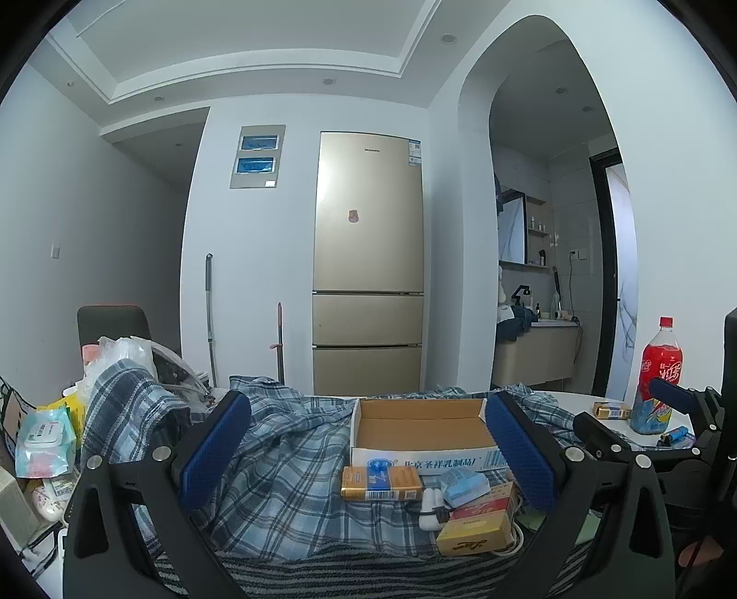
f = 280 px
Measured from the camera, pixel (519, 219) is 2.02 meters away.
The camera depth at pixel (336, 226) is 1.24 meters.
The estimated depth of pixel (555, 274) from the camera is 2.04 meters.
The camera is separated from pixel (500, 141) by 1.89 meters.
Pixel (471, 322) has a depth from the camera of 1.48 meters.
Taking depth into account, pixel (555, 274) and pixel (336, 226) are 1.93 meters apart.
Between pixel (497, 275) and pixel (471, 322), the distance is 0.31 meters.
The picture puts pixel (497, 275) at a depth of 1.49 meters.
